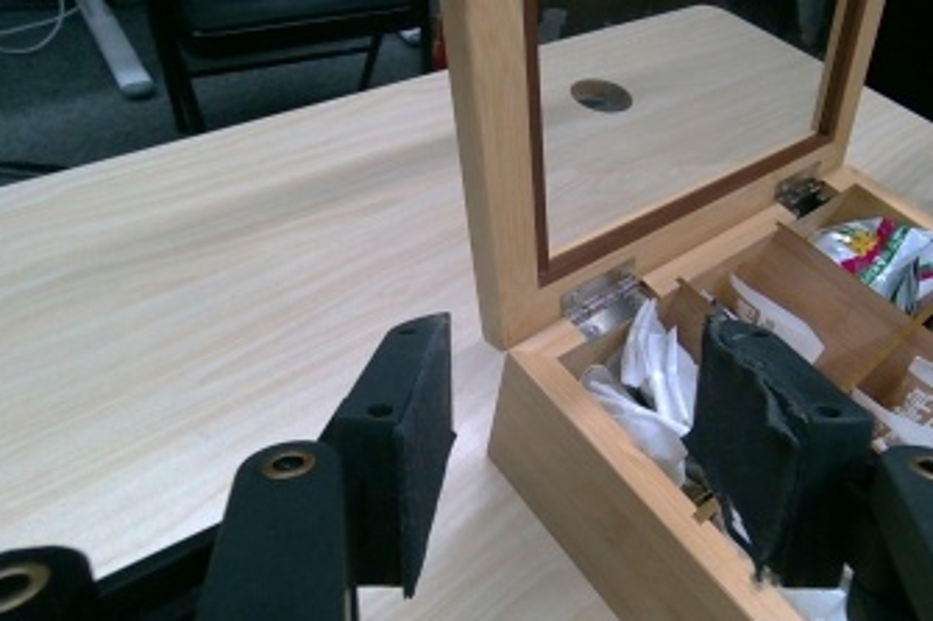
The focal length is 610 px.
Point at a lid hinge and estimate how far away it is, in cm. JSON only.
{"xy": [602, 304], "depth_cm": 22.7}
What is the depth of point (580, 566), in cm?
23.4
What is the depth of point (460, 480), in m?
0.25
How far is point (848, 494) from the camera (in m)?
0.07
